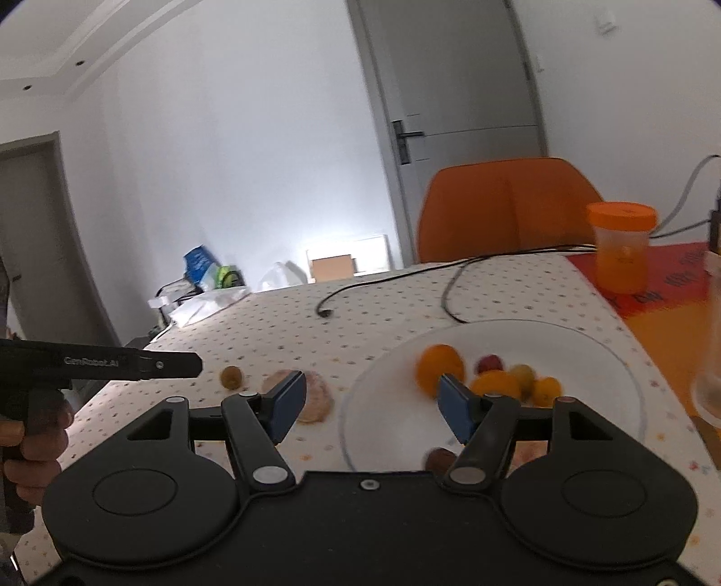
Between pixel [497, 163] and pixel [508, 419], the greater distance from the camera belongs to pixel [497, 163].
Seen from the camera, of pixel [514, 115] and pixel [212, 191] the further one is pixel [212, 191].
The distance from the camera to pixel [410, 303] is 46 cm.
Looking through the camera, pixel [265, 229] is about 186 cm away.
The camera is separated from pixel [544, 72] by 118 cm.
Measured point to point, pixel [508, 419] and pixel [497, 163] are 81 cm apart.
